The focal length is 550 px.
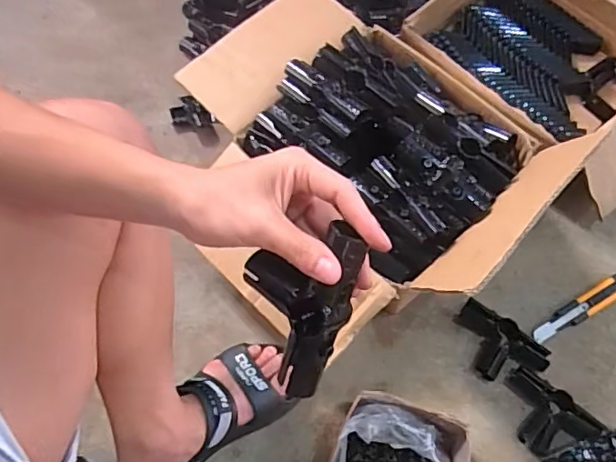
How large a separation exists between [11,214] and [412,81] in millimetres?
543

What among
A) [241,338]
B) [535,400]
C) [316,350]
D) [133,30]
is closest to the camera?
[316,350]

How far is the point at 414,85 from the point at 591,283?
391mm

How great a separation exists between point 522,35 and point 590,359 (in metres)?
0.529

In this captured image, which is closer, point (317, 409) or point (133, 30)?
point (317, 409)

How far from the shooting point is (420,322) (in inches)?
31.09

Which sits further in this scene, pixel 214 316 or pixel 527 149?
pixel 214 316

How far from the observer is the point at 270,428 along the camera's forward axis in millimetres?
740

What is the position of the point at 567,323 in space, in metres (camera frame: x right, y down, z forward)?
(0.368, 0.131, 0.755)

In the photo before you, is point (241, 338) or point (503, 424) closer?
point (503, 424)

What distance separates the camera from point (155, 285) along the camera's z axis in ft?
1.829

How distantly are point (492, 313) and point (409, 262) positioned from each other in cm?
17.7

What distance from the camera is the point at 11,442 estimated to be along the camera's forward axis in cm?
50.1

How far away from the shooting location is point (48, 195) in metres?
0.410

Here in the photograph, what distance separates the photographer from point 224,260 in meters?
0.723

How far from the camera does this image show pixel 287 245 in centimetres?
35.2

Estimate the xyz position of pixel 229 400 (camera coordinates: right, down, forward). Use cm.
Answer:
(-9.6, 20.9, 68.4)

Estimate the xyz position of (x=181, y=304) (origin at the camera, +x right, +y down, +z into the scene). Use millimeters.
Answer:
(-183, 106, 812)

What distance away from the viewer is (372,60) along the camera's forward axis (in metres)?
0.779

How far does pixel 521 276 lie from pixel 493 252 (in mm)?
265

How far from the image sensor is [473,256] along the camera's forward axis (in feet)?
1.932

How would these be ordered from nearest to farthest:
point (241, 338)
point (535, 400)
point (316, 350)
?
point (316, 350), point (535, 400), point (241, 338)

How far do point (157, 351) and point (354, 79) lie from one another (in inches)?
16.85
